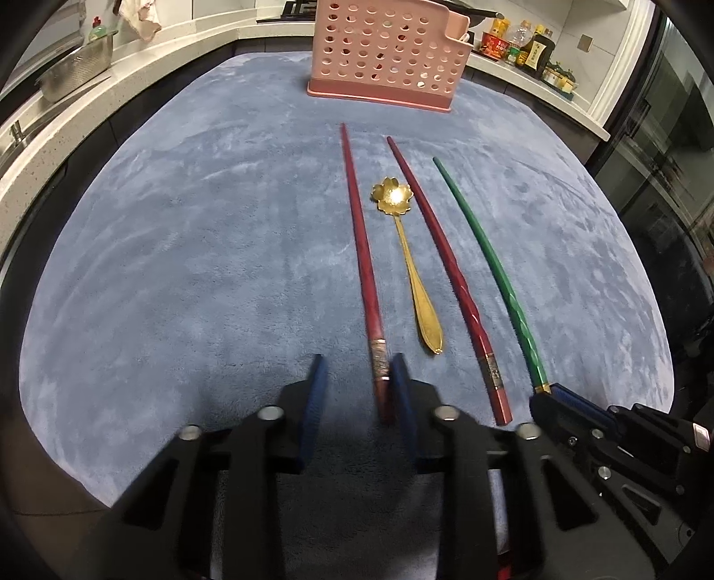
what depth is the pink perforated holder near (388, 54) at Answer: It's about 8.6 inches away.
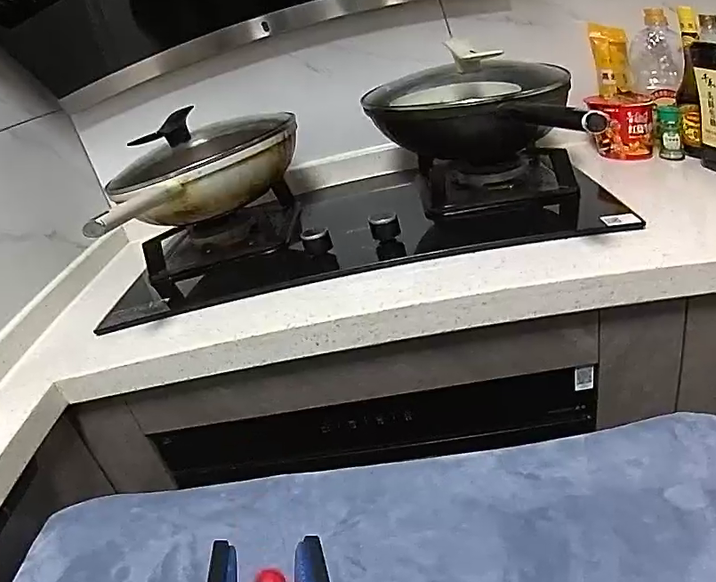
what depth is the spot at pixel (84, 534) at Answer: It's about 17.4 inches away.
